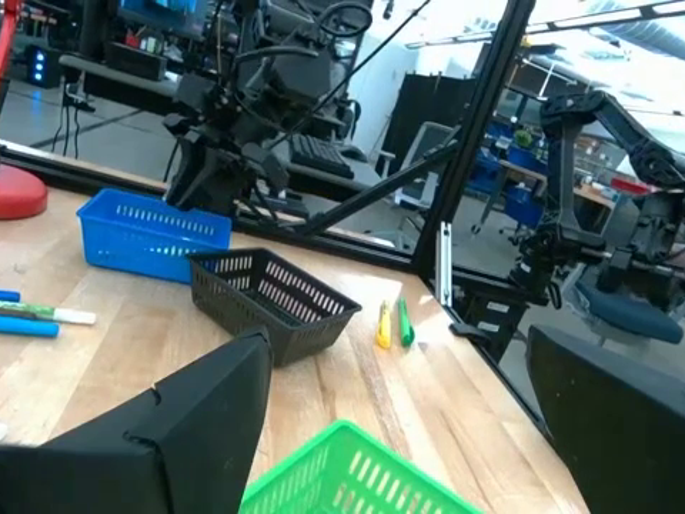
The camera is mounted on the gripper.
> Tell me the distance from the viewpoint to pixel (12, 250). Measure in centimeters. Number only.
47.2
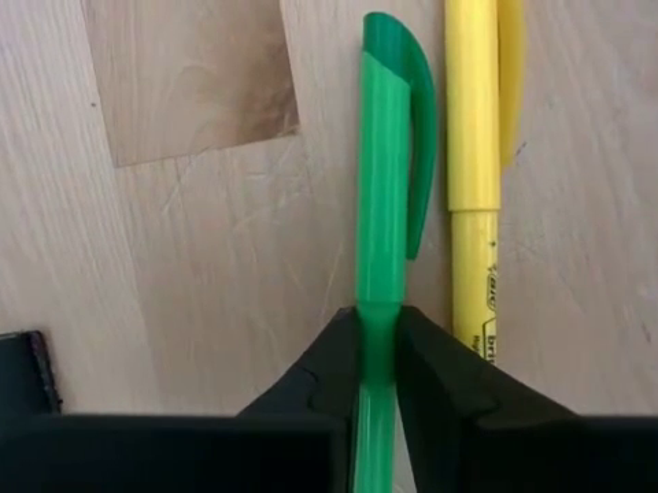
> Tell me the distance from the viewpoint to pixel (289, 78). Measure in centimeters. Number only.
8.4
